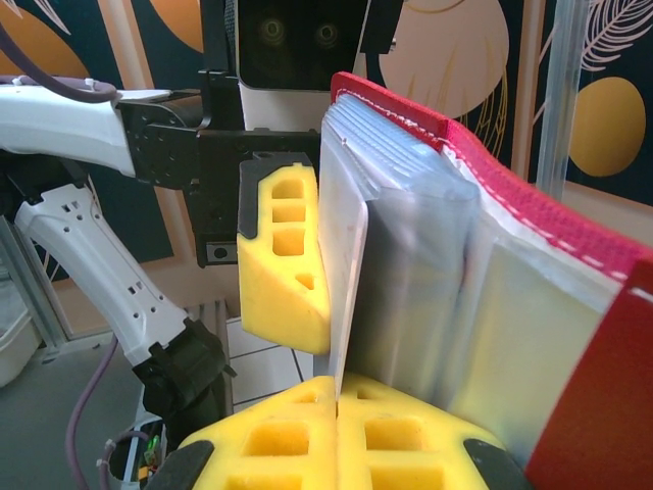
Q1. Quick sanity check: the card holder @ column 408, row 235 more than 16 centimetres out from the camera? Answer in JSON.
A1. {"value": false}

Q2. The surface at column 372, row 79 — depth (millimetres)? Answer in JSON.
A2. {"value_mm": 707}

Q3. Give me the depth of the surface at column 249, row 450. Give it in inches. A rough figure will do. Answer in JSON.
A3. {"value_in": 3}

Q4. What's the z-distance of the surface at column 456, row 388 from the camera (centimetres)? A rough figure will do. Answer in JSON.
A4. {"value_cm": 7}

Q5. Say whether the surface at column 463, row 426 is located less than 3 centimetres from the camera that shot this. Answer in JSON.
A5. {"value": false}

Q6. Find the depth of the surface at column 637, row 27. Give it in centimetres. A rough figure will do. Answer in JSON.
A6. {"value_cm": 65}

